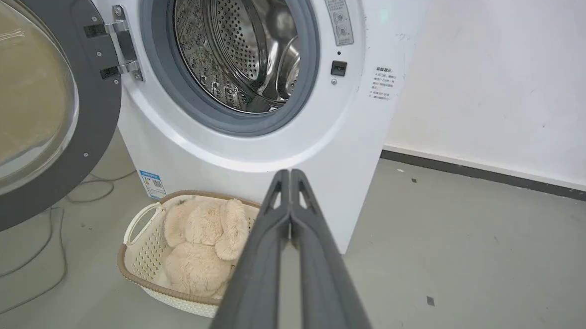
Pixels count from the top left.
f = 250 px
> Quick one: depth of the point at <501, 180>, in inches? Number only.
36.0
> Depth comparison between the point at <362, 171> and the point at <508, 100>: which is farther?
point at <508, 100>
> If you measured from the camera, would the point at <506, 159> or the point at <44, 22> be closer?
point at <44, 22>
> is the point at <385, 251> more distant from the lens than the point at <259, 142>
Yes
